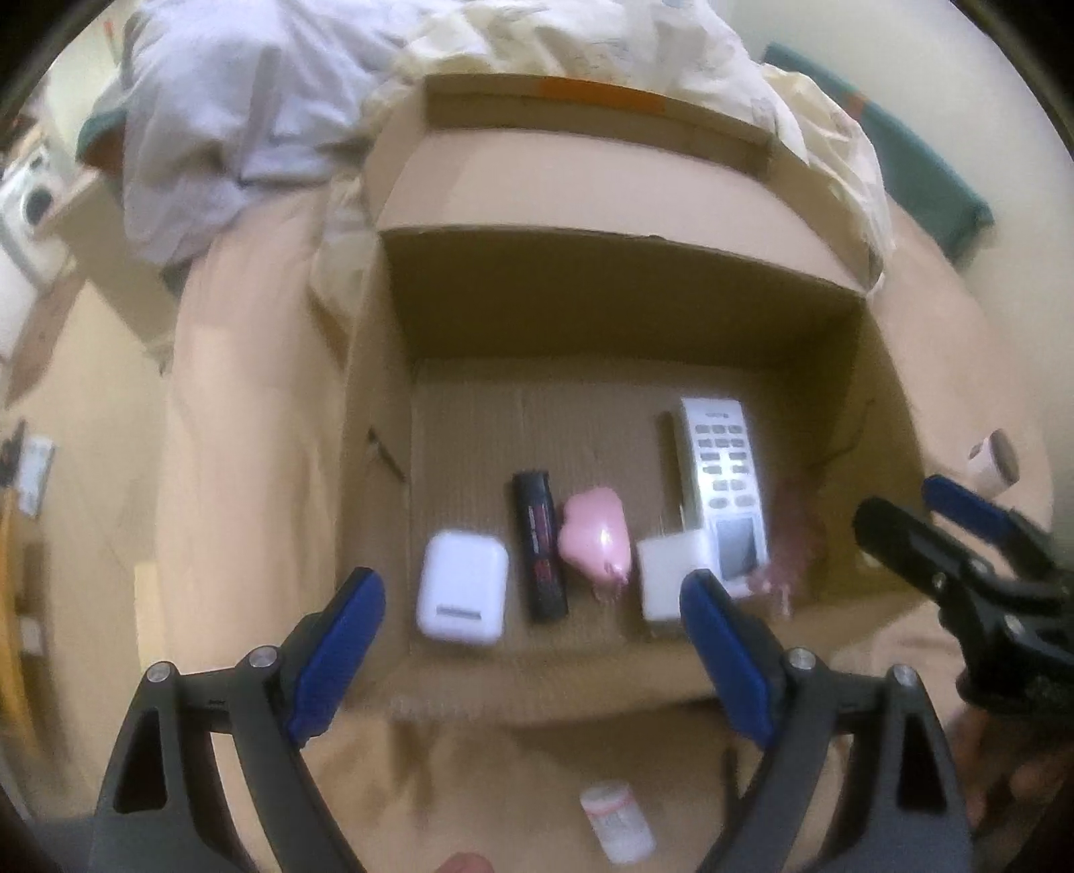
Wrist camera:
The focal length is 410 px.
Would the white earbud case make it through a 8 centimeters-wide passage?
Yes
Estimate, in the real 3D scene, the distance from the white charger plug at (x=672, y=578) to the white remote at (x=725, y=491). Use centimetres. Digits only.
6.6
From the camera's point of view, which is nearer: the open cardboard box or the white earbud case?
white earbud case
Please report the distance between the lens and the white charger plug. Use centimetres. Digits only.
19.4
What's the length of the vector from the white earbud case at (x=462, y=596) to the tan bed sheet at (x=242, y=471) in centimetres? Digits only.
16.4
